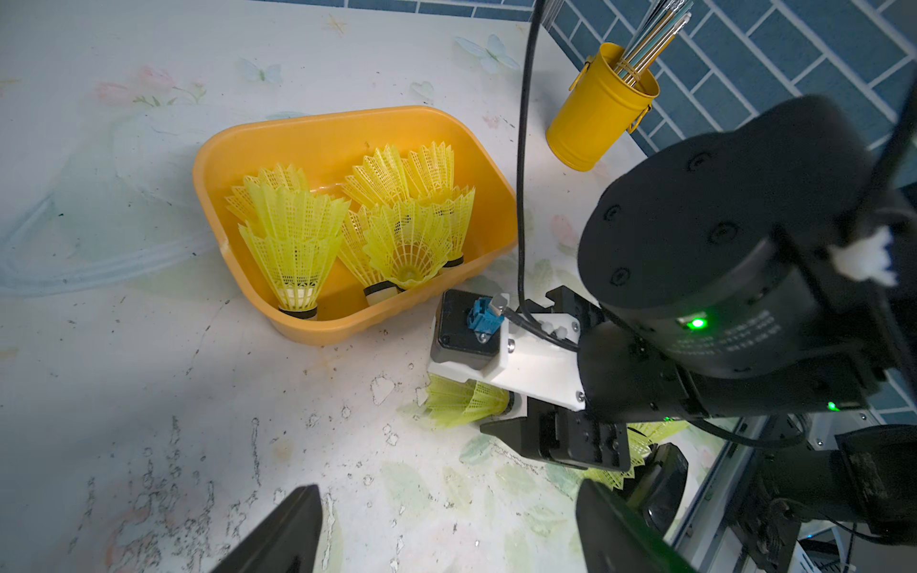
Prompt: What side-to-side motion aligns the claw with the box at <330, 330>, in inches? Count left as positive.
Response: 2.9

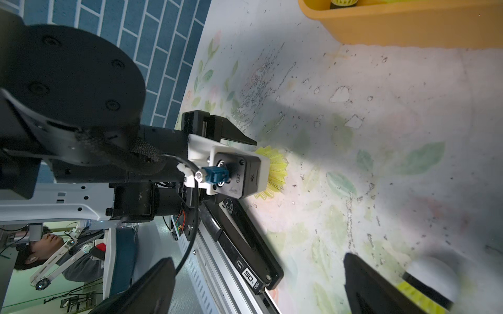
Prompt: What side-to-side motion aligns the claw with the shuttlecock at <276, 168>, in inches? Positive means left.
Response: -1.2

